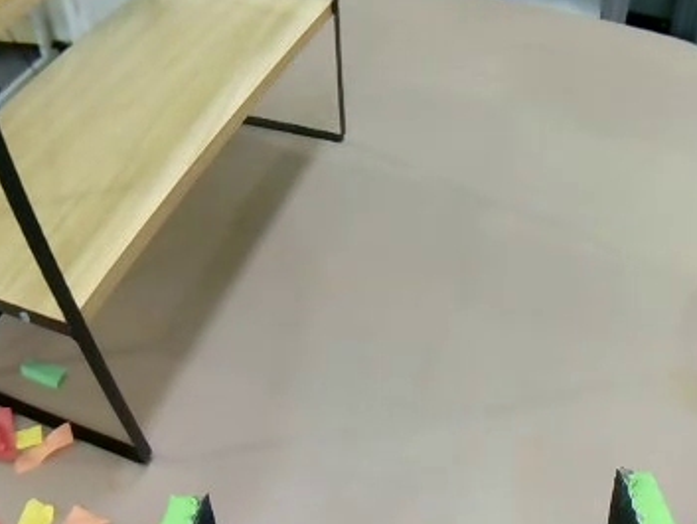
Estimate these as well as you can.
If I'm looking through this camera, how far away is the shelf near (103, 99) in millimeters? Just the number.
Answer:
526
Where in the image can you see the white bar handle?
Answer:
no white bar handle in this image
